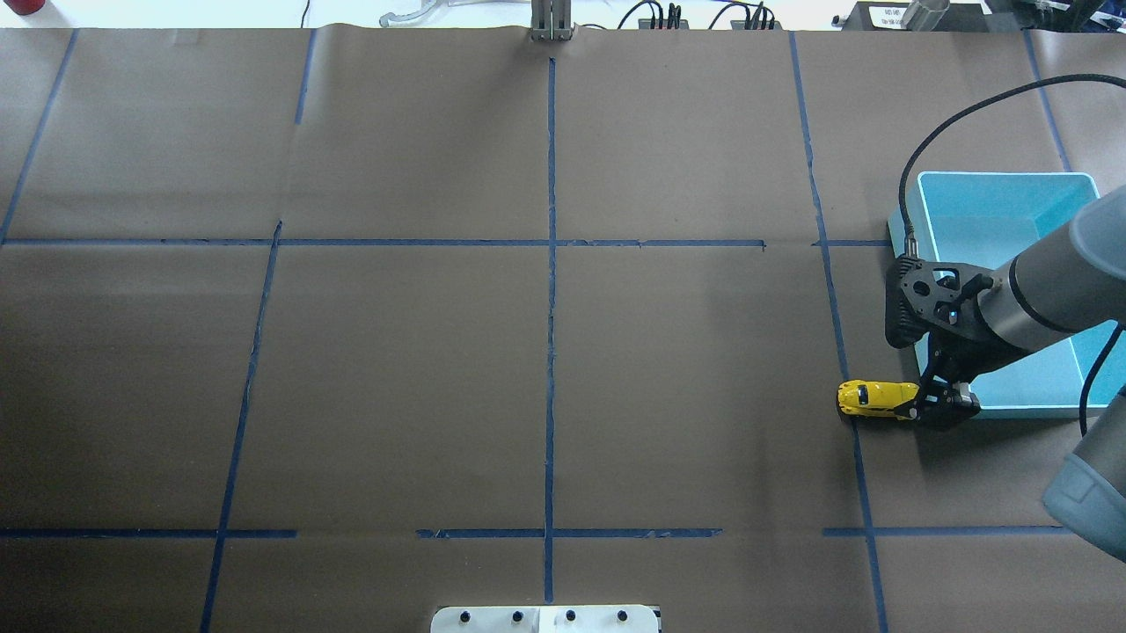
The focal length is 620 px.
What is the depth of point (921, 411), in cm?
62.7
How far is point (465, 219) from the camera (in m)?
0.908
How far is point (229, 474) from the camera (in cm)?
77.8
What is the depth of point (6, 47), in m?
1.022
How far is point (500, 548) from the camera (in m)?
0.752
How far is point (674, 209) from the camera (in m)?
0.922
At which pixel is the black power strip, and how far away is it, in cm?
(674, 20), 112.3 cm
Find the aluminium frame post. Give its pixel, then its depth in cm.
(551, 20), 99.2 cm
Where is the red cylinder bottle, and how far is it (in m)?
(22, 7), 1.162 m
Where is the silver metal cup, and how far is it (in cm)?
(918, 15), 107.6 cm
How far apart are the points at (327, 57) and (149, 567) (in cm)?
77.9
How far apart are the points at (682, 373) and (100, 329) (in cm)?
79.8
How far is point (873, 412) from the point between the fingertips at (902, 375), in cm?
12.2
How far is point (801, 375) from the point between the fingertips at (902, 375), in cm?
15.1
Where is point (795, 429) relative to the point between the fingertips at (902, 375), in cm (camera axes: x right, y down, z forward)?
-8.0, 8.0, 11.0
